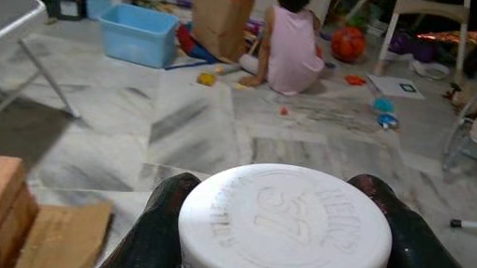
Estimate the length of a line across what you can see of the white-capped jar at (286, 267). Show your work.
Physical size: about 3.2 cm
Endpoints: (183, 267), (385, 267)
Size in pixels = 385 - 183 = 202 px
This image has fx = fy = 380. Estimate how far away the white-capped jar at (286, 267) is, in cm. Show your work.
Depth = focal length * physical size / size in pixels = 380 * 3.2 / 202 = 6.0 cm
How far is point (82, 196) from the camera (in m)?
1.057
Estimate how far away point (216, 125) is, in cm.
139.3
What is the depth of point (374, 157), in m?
1.421
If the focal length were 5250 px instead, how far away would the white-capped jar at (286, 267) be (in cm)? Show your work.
Depth = focal length * physical size / size in pixels = 5250 * 3.2 / 202 = 83.2 cm
